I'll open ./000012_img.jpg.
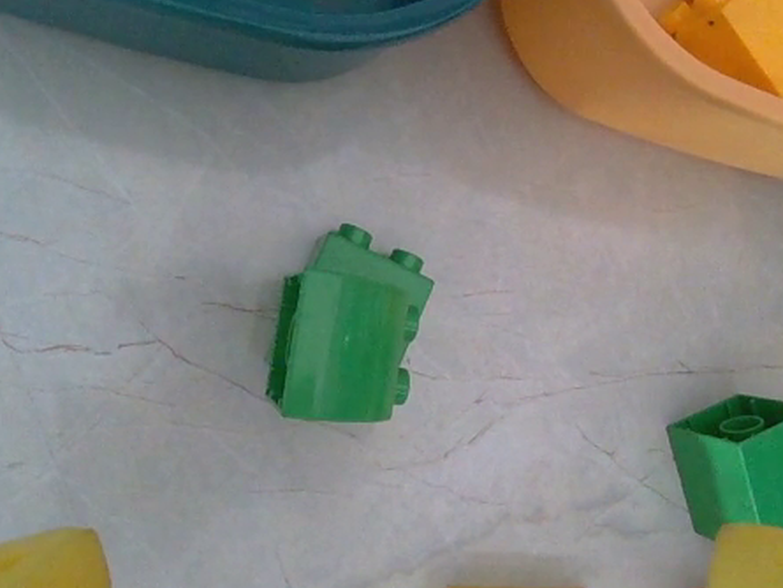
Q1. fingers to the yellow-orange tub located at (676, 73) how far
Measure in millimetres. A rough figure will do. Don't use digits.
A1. One hundred eighteen millimetres

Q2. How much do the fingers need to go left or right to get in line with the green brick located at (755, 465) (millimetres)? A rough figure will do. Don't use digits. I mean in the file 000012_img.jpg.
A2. Right: one hundred one millimetres

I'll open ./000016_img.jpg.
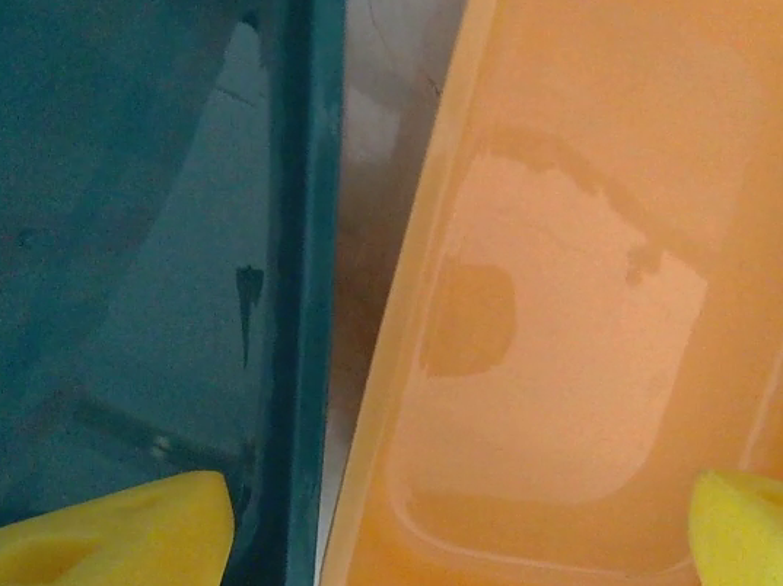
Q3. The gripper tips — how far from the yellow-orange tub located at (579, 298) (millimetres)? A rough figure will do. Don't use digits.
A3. One hundred ten millimetres

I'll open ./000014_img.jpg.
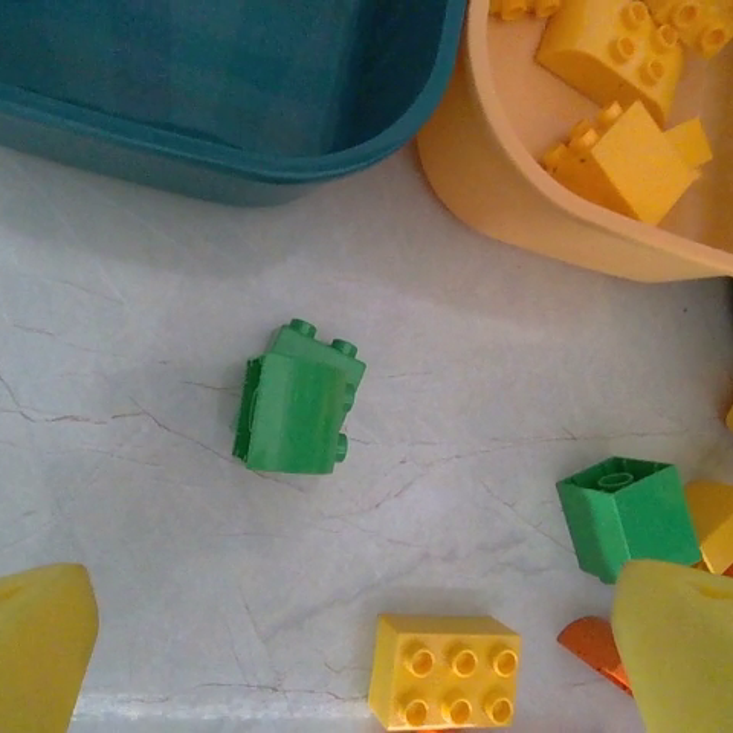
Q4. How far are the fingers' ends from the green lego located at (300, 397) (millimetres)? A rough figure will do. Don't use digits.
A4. Seventy-nine millimetres

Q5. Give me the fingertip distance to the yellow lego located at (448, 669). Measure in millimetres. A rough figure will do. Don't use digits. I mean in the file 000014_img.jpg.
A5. One hundred thirty millimetres

